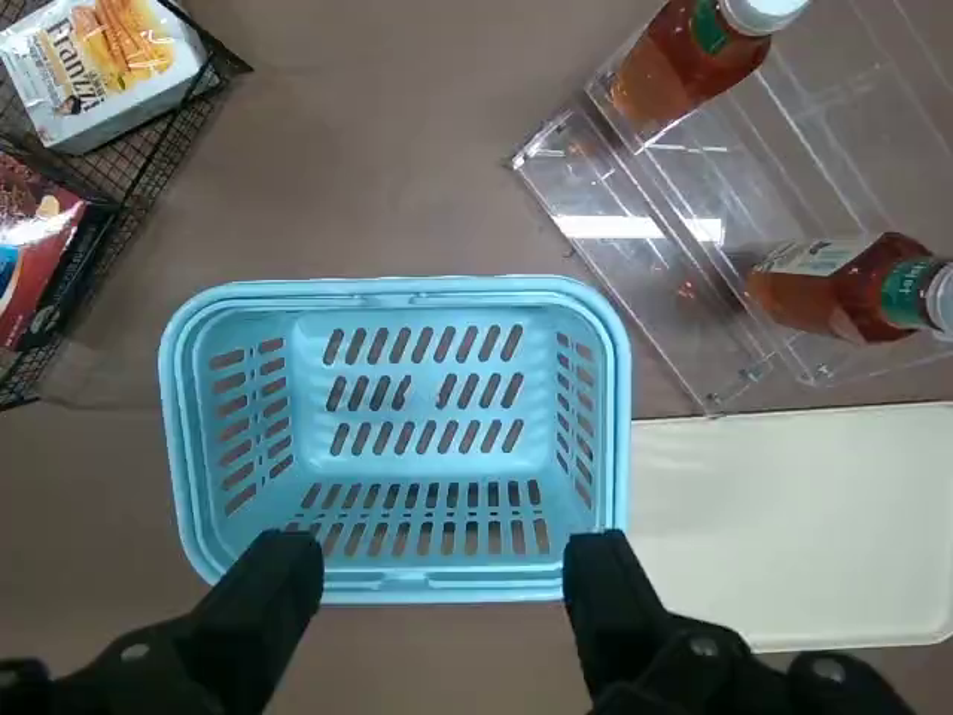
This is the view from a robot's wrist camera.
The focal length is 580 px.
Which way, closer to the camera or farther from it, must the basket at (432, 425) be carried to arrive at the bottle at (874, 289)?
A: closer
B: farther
A
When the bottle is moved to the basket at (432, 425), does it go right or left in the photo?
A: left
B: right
A
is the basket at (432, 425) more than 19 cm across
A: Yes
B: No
A
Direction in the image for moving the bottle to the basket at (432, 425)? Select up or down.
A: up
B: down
B
